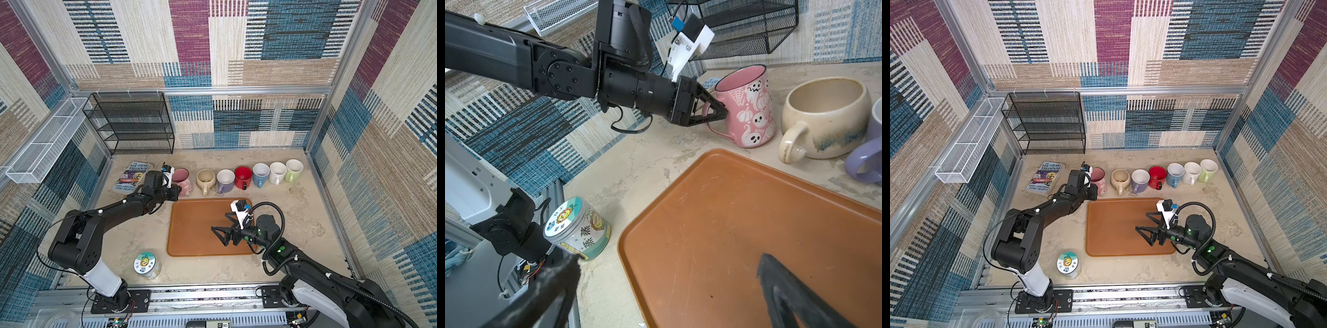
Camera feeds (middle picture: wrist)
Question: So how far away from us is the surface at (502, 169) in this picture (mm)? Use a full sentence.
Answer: The surface at (502, 169) sits 603 millimetres from the camera.

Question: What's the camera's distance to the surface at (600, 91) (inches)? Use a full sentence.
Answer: In camera coordinates, the surface at (600, 91) has a depth of 10.8 inches.

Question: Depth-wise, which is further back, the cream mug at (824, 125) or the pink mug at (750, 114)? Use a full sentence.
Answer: Of the cream mug at (824, 125) and the pink mug at (750, 114), the one farther from the camera is the pink mug.

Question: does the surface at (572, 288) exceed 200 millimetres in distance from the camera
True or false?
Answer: false

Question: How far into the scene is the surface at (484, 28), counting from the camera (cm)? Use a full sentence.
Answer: The distance from the camera to the surface at (484, 28) is 21.9 centimetres.

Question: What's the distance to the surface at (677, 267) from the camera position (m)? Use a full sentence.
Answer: The surface at (677, 267) has a depth from the camera of 0.263 metres.

